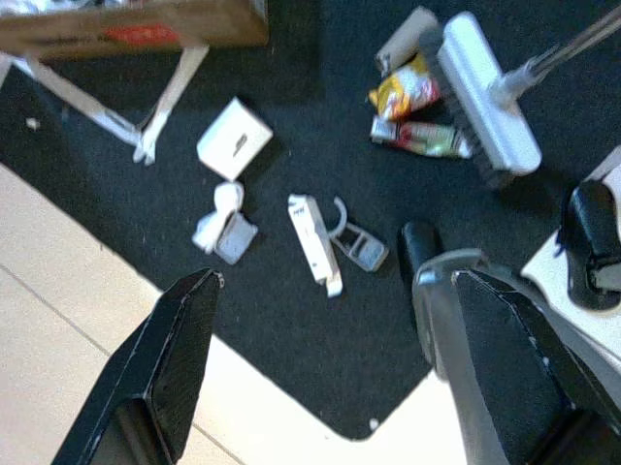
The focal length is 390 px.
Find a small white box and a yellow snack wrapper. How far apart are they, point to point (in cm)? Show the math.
Small white box: pixel (234, 139), depth ≈ 59.2 cm
Yellow snack wrapper: pixel (410, 89), depth ≈ 55.9 cm
Offset across the image ≈ 26.6 cm
Depth offset = 59.2 - 55.9 = 3.3 cm
Total distance = √(offset across the image² + depth offset²) = √(26.6² + 3.3²) = 26.8 cm
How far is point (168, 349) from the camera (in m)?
0.073
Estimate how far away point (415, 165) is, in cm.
61.5
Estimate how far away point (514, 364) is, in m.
0.081
